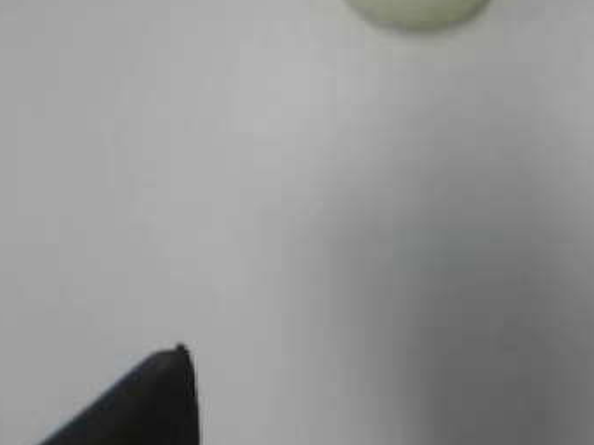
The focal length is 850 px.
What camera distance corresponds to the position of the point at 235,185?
1.133 feet

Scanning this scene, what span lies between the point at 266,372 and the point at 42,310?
92mm

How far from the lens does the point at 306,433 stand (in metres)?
0.348

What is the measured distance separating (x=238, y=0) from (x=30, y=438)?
19.3cm

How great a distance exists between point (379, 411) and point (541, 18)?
0.170m

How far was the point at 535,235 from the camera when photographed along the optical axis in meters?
0.333

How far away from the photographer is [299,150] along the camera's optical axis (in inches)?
13.45

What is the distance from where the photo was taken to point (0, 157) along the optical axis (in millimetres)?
355

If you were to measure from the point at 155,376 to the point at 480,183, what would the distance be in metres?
0.244

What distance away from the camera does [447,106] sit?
0.334 m

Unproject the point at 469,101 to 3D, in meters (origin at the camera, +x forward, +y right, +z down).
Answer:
(0.333, 0.069, -0.048)

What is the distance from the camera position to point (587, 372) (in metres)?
0.334

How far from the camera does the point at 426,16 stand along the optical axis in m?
0.306

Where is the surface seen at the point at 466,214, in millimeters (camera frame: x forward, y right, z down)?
(335, 68, -3)

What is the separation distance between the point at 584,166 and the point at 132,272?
0.608 ft

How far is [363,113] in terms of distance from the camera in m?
0.338

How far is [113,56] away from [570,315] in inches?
8.23

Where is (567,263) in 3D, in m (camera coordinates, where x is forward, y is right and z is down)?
(0.332, 0.108, 0.017)
